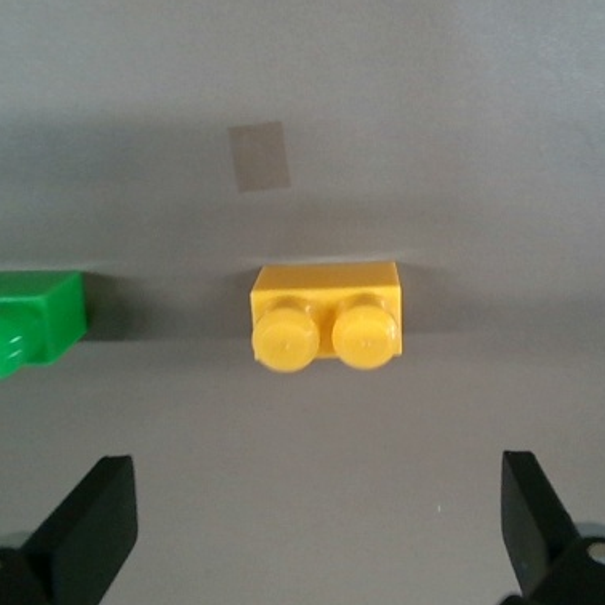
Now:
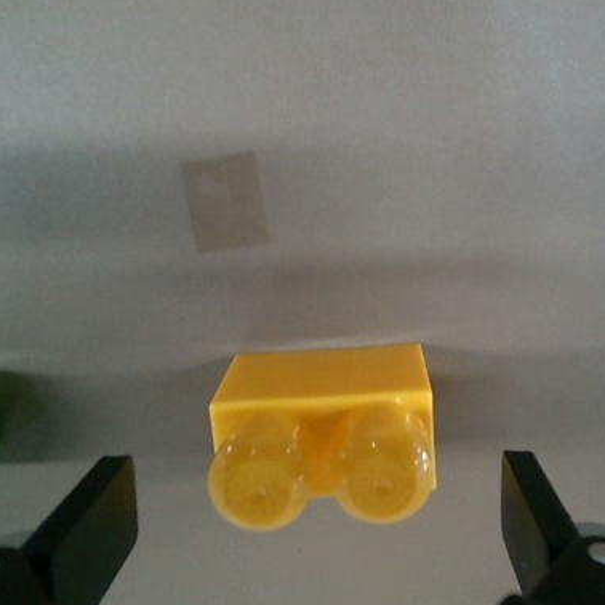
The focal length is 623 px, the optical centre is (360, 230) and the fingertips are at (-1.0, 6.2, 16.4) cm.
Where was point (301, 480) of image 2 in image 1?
[312, 340]
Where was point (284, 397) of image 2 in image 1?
[300, 289]
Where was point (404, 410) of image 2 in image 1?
[380, 298]
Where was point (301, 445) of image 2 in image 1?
[312, 318]
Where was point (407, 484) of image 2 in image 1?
[381, 344]
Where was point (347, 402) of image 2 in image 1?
[342, 293]
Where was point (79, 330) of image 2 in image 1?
[152, 245]
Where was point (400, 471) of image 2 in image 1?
[377, 334]
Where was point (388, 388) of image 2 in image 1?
[370, 285]
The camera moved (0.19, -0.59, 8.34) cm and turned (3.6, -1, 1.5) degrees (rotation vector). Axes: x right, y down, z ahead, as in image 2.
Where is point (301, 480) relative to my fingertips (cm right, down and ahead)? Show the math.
Same point in image 1: (312, 340)
Lens distortion: small
Corrected for the turn = (312, 340) rotated by (-3.6, 1, -1.5) degrees = (326, 382)
Shift in y = 382 - 480 = -98 px
Pixels from centre = 382 - 230 = 152 px
Depth = (focal length × move down - pixels from centre × move ahead) / shift = (623 × (-0.59) - 152 × 8.34) / (-98) = (-367.57 - 1267.68) / (-98) = -1635.25 / (-98) = 16.7 cm
Right of the camera = (x - centre x) × depth / focal length = (301 - 360) × 16.7 / 623 = -1.6 cm
Down from the camera = (y - centre y) × depth / focal length = (480 - 230) × 16.7 / 623 = 6.7 cm
Offset = (right, down, depth) - fingertips = (-1.6, 6.7, 16.7) - (-1.0, 6.2, 16.4) = (-0.6, 0.5, 0.3) cm
Between the fingers? yes
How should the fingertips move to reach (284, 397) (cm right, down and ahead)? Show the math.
Same point in image 1: (300, 289)
Lens distortion: small
Corrected for the turn = (300, 289) rotated by (-3.6, 1, -1.5) degrees = (313, 330)
Shift in y = 330 - 397 = -67 px
Pixels from centre = 330 - 230 = 100 px
Depth = (focal length × move down - pixels from centre × move ahead) / shift = (623 × (-0.59) - 100 × 8.34) / (-67) = (-367.57 - 834) / (-67) = -1201.57 / (-67) = 17.9 cm
Right of the camera = (x - centre x) × depth / focal length = (284 - 360) × 17.9 / 623 = -2.2 cm
Down from the camera = (y - centre y) × depth / focal length = (397 - 230) × 17.9 / 623 = 4.8 cm
Offset = (right, down, depth) - fingertips = (-2.2, 4.8, 17.9) - (-1.0, 6.2, 16.4) = (-1.2, -1.4, 1.5) cm
Between the fingers? no
